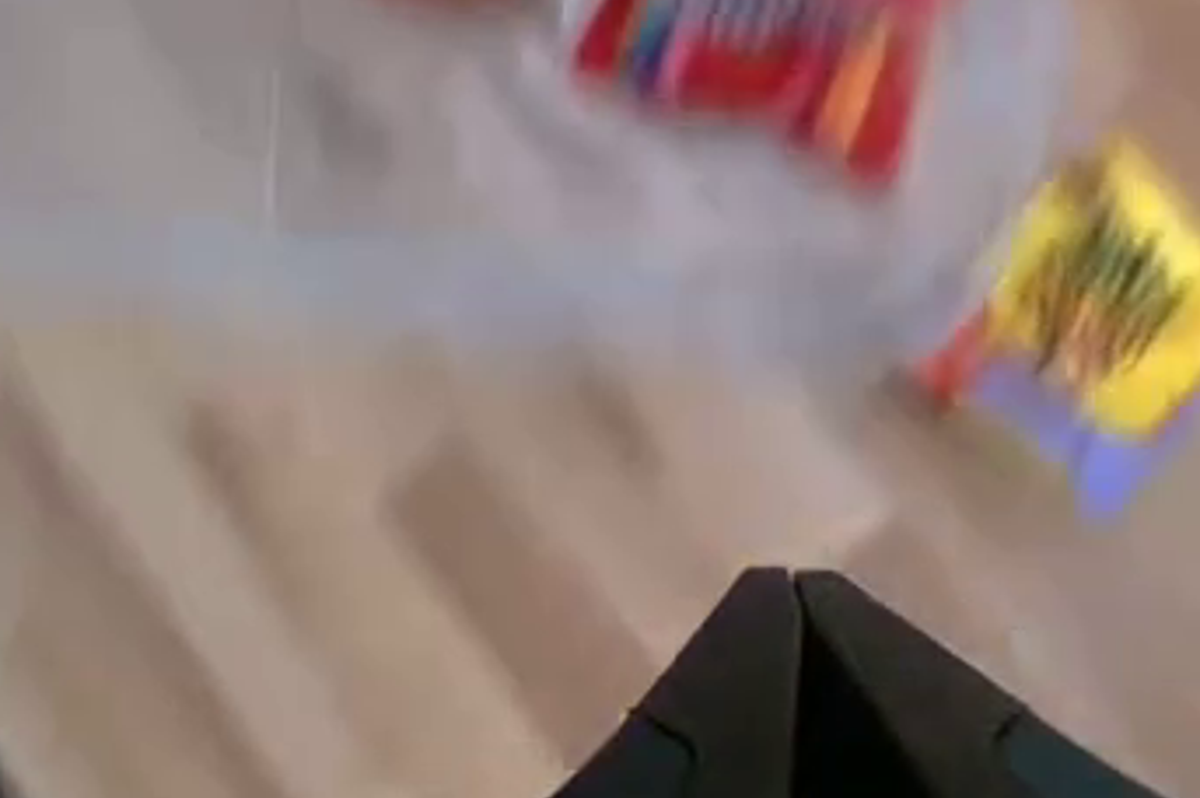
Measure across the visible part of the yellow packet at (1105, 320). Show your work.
True size ~ 7.3 cm
Endpoints: (1020, 422), (1195, 214)
Apparent size = sqrt((1195 - 1020)**2 + (422 - 214)**2) = 272 px
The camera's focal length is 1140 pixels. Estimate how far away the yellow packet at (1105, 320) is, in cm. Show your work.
Distance = focal length * true size / apparent size = 1140 * 7.3 / 272 = 30.6 cm
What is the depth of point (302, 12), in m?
0.355
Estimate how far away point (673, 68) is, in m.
0.332
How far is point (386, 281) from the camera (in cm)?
35.4
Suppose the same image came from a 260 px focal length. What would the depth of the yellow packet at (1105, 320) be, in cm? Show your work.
Distance = focal length * true size / apparent size = 260 * 7.3 / 272 = 7.0 cm
